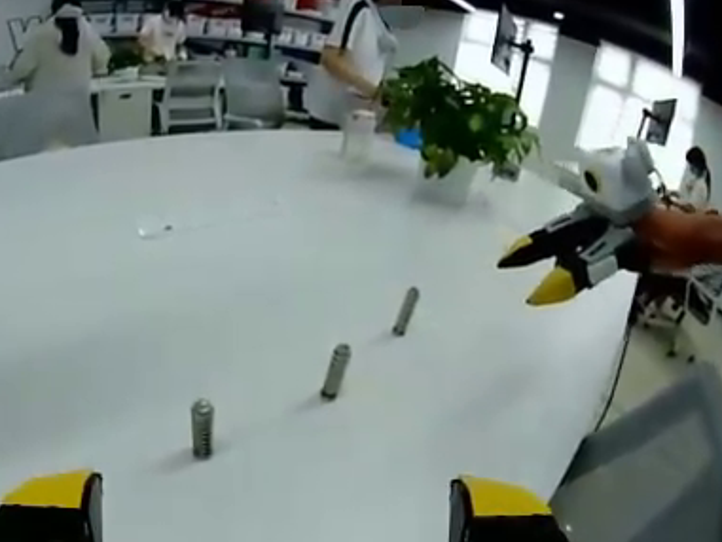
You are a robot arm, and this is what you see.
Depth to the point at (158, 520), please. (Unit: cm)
20.2 cm
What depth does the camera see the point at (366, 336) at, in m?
0.437 m
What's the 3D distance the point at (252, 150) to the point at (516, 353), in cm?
84.0 cm
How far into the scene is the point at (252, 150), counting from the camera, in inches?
40.1 in
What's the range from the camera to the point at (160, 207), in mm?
602 mm
